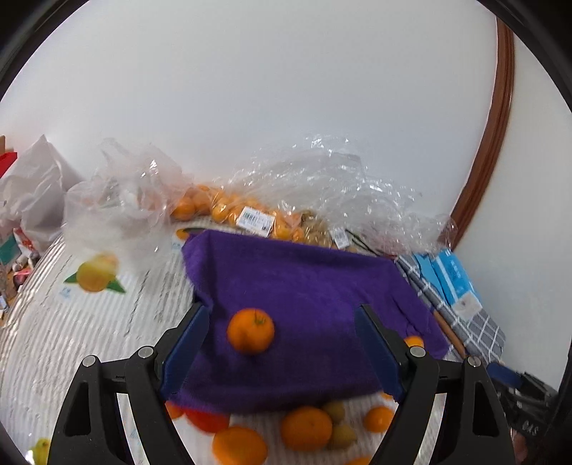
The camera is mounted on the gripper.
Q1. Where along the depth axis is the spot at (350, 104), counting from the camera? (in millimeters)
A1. 370mm

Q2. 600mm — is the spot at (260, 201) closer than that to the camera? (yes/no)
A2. Yes

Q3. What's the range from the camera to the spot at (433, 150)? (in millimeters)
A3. 447mm

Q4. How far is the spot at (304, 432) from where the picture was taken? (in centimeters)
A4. 12.1cm

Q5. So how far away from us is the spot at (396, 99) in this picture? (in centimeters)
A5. 36.6cm

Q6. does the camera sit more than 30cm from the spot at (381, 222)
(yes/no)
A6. Yes

